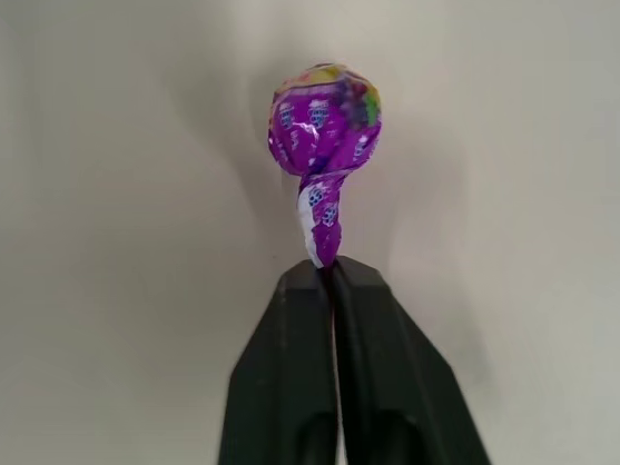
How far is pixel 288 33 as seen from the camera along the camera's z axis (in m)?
0.102

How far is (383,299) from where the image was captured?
7.6 centimetres

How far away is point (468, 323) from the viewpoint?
10.5cm

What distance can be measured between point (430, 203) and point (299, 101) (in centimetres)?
4.3

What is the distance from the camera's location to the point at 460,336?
0.344 ft

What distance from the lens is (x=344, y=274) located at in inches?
3.31

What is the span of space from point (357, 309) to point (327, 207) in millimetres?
25

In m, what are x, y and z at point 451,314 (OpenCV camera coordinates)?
(0.034, 0.020, 0.105)

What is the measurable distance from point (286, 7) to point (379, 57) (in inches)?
0.97

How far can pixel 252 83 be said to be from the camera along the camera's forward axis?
0.336 ft

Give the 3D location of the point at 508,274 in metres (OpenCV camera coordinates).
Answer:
(0.048, 0.010, 0.108)

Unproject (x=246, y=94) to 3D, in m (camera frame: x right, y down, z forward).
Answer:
(-0.015, -0.032, 0.102)

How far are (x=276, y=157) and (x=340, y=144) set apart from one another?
0.013 m

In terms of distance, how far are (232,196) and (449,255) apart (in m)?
0.054

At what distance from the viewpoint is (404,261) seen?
105 millimetres

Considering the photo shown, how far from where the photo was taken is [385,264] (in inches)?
4.12

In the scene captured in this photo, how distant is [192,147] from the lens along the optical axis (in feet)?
0.334
